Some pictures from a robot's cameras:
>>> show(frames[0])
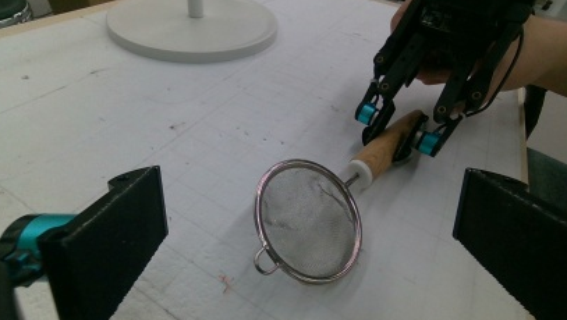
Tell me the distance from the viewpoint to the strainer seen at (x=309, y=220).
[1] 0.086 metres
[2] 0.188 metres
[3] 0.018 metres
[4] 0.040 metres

2

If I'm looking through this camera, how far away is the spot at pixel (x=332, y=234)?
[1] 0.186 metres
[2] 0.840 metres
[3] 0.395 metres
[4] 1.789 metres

1

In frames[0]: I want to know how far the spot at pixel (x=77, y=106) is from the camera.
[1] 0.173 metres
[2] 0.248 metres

2

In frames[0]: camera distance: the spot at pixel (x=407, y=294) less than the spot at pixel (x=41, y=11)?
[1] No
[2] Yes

2

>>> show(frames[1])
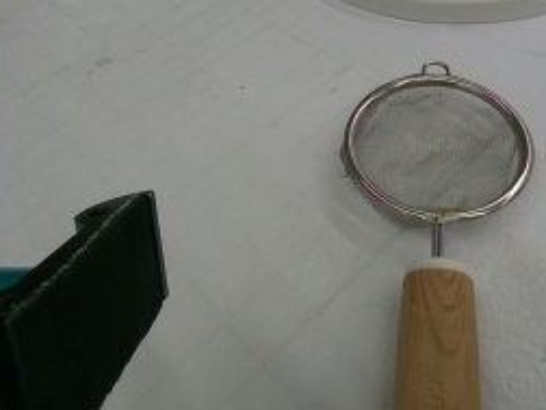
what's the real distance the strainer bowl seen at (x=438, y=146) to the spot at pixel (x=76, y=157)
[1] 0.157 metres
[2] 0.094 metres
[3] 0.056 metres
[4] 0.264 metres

1

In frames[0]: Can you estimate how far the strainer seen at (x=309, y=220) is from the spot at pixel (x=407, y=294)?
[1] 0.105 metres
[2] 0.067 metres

2

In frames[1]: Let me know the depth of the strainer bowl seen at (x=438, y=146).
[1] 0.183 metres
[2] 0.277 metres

1

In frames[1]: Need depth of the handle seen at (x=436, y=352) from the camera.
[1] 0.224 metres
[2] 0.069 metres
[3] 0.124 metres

3

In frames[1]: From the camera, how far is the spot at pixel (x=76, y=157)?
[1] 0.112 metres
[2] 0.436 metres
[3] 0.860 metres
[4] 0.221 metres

4

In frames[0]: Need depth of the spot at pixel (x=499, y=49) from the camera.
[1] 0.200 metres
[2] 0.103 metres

1

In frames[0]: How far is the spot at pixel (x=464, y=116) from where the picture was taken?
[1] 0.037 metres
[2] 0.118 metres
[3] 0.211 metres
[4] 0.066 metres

3

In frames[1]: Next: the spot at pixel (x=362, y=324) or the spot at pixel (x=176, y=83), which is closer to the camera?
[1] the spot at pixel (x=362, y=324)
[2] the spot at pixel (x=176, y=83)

1

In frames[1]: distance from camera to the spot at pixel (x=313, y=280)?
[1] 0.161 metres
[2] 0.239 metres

1

